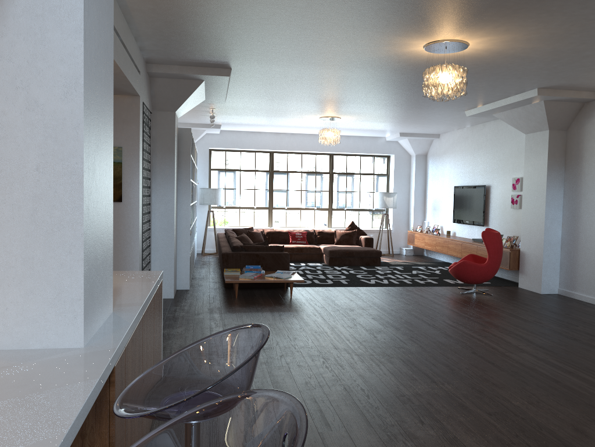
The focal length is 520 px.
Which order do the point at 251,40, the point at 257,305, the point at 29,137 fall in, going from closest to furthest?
1. the point at 29,137
2. the point at 251,40
3. the point at 257,305

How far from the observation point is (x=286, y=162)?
43.2 ft

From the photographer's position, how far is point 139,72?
5649 mm

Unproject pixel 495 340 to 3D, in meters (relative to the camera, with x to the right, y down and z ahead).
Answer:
(2.05, 1.21, 5.32)

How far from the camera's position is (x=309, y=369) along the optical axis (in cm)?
432

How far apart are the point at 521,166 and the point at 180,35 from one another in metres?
6.57

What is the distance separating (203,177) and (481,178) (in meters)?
6.35

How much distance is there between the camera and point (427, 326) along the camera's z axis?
5842mm

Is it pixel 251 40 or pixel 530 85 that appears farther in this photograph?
pixel 530 85

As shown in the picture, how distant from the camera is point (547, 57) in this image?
18.2ft

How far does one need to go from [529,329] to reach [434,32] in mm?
3411

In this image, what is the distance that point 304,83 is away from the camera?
7.10m

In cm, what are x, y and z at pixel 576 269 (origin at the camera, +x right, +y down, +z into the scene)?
(418, 68, 772)

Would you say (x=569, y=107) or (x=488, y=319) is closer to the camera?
(x=488, y=319)

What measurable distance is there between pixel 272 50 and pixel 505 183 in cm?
591

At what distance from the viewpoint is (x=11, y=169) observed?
187 centimetres

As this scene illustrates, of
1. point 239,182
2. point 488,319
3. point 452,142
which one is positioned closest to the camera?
point 488,319

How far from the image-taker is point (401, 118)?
10.0m

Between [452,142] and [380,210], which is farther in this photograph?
[380,210]

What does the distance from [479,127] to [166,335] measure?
7.95m

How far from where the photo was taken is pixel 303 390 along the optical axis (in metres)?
3.85

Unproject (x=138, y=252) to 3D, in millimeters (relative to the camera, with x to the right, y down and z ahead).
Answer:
(-1781, 328, 5753)

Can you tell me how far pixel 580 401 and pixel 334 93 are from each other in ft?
17.5
